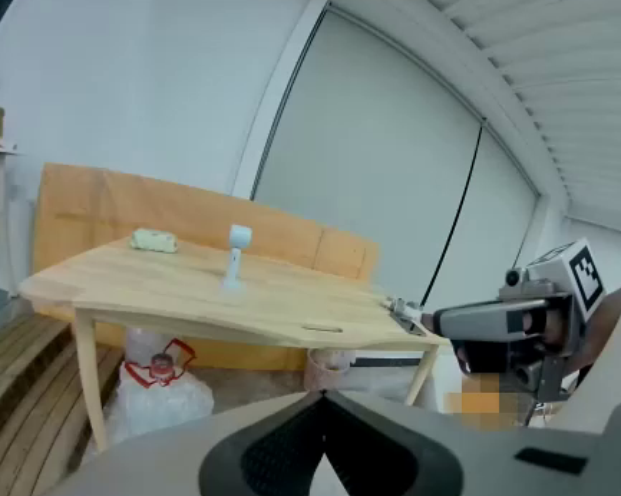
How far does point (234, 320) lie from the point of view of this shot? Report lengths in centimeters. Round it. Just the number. 43
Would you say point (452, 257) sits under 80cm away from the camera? no
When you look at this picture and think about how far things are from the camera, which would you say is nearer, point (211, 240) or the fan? fan
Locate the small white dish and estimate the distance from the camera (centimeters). small white dish not found
